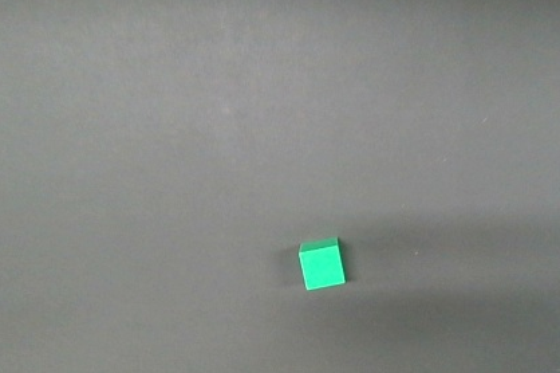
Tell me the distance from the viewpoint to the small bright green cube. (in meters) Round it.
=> 0.46 meters
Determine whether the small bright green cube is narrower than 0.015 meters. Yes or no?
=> No
